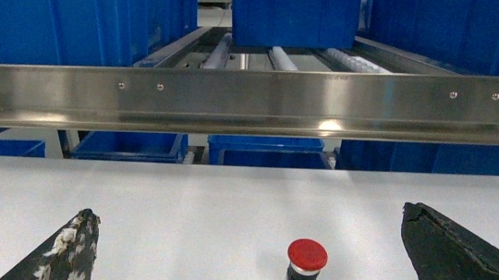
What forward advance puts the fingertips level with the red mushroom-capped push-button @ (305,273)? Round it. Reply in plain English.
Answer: 16 centimetres along the approach axis.
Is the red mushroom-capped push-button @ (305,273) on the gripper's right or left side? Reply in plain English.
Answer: That's right.
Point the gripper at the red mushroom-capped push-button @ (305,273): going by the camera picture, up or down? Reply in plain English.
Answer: The gripper should go down.
